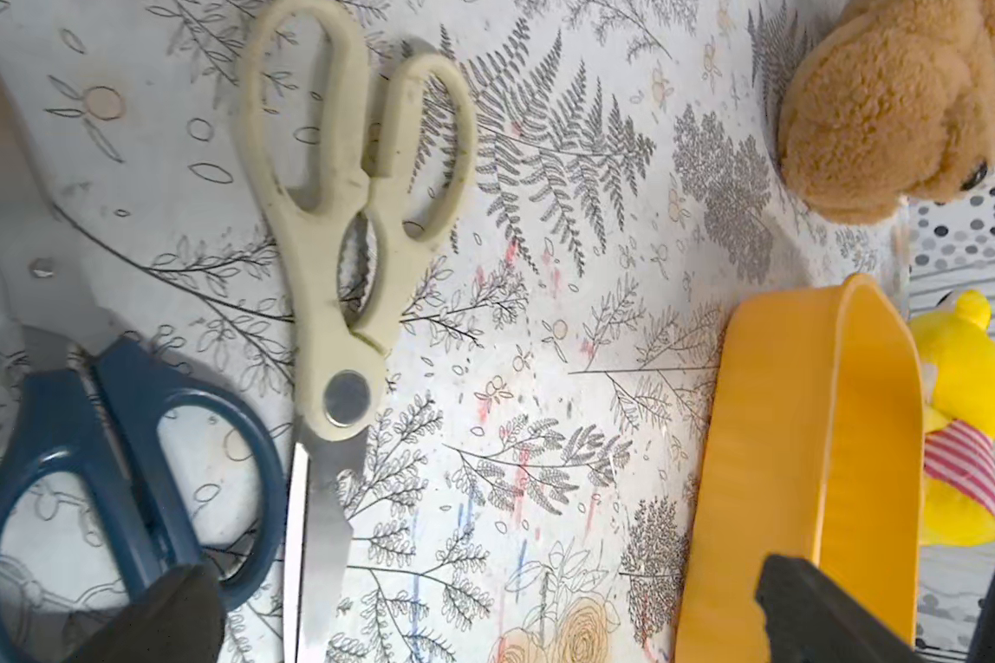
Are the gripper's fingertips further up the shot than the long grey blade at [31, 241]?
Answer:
no
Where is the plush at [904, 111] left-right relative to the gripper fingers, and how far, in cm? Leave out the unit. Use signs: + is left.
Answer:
-24.7
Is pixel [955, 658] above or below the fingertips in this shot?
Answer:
below
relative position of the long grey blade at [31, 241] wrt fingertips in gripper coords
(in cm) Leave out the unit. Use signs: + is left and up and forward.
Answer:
[9.9, 3.1, 5.5]
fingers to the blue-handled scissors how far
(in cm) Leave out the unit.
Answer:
9.4
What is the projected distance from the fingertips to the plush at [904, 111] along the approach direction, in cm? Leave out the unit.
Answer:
27.4
